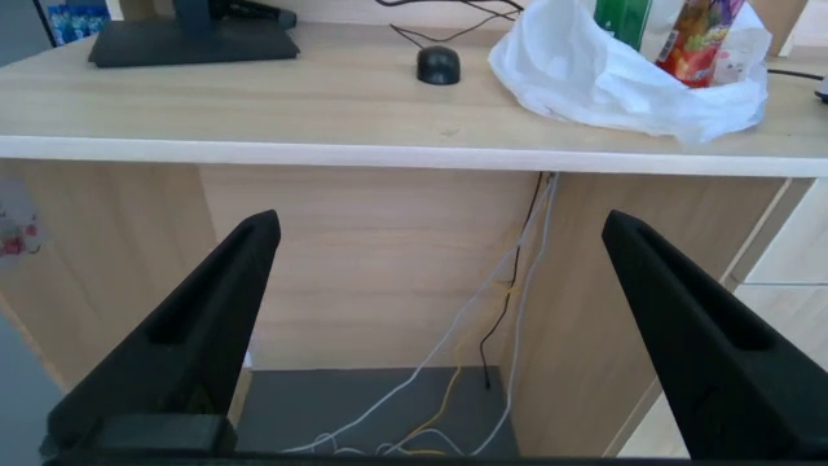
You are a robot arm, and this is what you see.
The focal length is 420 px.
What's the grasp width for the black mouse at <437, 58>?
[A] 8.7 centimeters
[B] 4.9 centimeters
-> [B] 4.9 centimeters
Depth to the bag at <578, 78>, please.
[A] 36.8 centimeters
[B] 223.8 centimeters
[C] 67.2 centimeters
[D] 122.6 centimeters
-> [A] 36.8 centimeters
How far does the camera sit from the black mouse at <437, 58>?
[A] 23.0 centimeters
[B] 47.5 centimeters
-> [B] 47.5 centimeters
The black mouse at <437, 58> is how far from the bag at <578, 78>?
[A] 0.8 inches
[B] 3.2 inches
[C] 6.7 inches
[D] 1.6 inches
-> [C] 6.7 inches
